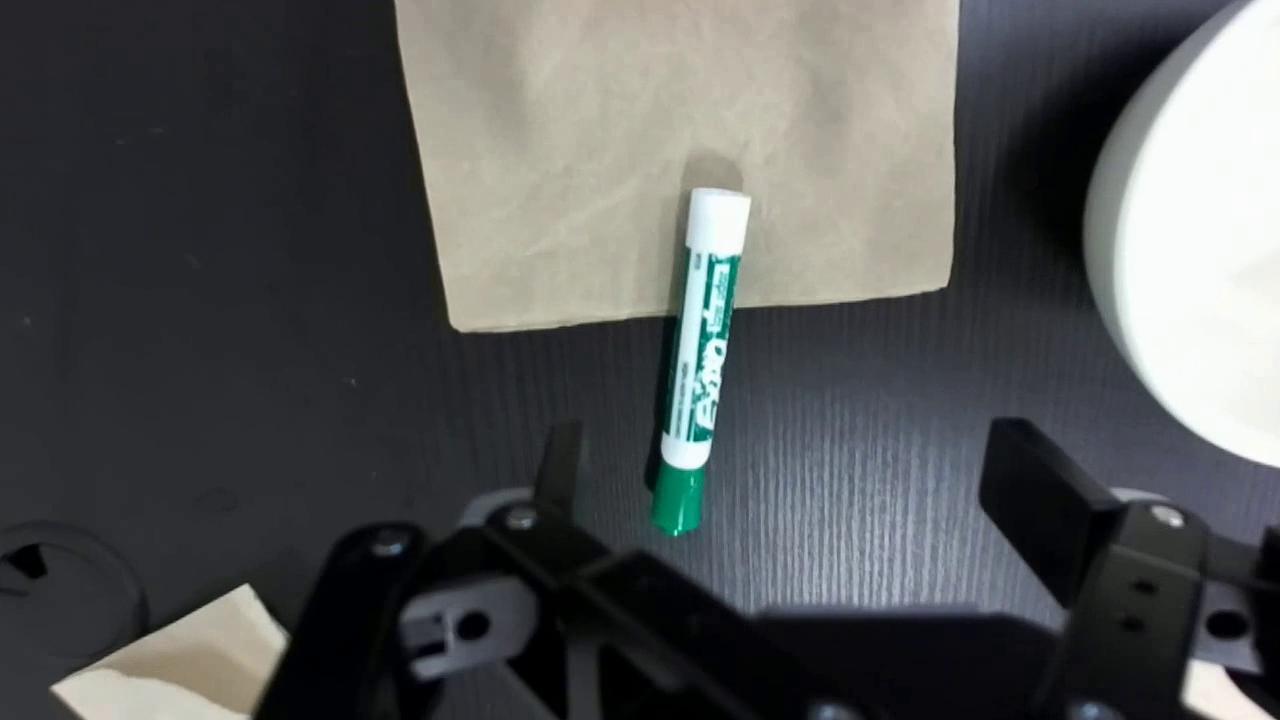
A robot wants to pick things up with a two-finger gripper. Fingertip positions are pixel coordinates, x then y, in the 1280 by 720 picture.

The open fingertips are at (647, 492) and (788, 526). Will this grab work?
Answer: No

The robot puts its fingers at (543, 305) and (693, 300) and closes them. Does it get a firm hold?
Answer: No

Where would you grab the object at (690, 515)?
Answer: [[636, 362], [753, 377]]

